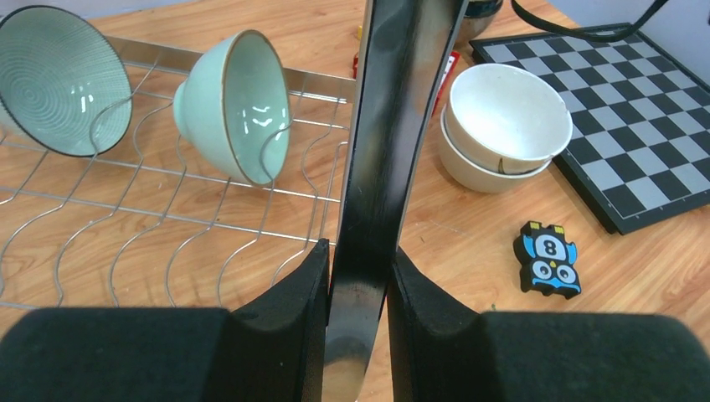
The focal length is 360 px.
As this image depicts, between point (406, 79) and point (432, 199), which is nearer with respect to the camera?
point (406, 79)

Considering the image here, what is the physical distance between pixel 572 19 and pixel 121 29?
28.86 inches

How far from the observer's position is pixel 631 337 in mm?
33

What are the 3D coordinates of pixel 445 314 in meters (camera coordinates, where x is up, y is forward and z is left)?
(-0.023, 0.076, -0.018)

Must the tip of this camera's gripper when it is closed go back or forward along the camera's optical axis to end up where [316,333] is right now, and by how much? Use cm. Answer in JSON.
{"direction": "back", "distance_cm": 5.5}

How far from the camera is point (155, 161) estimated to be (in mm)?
361

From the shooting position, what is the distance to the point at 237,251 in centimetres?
32.1

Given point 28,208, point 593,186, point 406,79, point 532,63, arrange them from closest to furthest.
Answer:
point 406,79 → point 28,208 → point 593,186 → point 532,63

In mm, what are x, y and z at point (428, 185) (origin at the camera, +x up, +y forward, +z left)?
(20, 385, -71)

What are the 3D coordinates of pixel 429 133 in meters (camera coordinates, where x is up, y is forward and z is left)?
(0.083, 0.425, -0.080)

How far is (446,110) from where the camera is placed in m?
0.333

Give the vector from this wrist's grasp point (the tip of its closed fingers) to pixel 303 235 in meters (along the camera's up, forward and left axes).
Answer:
(-0.010, 0.188, 0.053)

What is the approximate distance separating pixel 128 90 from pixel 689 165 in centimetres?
62.0

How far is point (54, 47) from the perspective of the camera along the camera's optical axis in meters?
0.305

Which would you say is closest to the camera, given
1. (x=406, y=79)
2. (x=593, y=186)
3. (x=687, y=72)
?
(x=406, y=79)

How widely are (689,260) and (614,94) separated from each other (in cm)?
23.0

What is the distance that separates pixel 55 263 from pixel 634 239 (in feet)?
1.800

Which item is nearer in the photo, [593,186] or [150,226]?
[150,226]

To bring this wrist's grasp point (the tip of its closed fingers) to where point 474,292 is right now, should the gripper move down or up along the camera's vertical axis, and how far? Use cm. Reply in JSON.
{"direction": "down", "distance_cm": 6.1}

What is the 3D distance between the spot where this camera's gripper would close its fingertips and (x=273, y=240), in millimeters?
199

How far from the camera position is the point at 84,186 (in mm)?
337

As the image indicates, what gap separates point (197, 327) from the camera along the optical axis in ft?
0.115

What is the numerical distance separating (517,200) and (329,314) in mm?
326

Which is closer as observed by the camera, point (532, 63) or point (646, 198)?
point (646, 198)

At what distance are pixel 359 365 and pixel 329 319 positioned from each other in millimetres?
24

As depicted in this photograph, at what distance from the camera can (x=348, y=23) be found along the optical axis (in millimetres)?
524

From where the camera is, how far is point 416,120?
0.091 meters
